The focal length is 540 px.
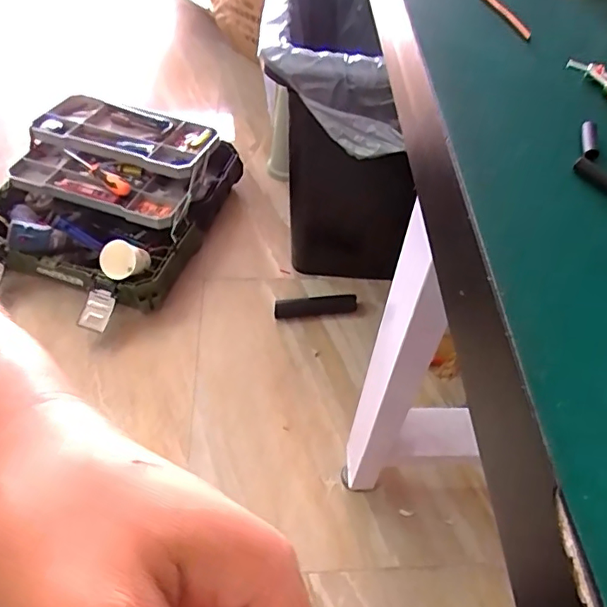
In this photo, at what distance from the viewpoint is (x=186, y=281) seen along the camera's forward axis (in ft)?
3.74

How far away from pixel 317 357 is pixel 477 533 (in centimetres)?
43.0

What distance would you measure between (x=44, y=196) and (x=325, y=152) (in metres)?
0.71

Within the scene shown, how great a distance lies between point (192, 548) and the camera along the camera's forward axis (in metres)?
0.14

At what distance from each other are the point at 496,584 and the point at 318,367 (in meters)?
0.48

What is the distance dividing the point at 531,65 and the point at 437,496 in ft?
2.76

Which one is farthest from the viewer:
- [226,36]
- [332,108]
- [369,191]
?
[226,36]

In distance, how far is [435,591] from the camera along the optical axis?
0.85 metres

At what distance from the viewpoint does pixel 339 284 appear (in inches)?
46.62

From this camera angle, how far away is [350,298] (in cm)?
115.1

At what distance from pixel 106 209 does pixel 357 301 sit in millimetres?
558

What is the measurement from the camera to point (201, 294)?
3.737ft

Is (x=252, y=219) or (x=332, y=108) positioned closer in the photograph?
(x=332, y=108)

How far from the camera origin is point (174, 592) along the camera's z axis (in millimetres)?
130

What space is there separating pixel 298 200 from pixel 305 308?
9.08 inches

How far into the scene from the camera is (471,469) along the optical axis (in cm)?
94.9

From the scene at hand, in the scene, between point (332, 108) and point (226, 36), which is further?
point (226, 36)

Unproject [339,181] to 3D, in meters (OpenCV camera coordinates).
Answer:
(0.060, -0.205, 0.901)

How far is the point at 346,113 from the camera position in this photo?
0.76 meters

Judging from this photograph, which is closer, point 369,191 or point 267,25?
point 267,25

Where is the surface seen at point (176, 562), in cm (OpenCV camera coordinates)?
(-3.1, 6.4, 13.3)

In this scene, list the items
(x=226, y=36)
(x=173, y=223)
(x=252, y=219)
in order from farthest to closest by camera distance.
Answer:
(x=226, y=36)
(x=252, y=219)
(x=173, y=223)

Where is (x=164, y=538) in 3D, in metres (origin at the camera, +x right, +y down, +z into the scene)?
(-0.035, 0.059, 0.134)
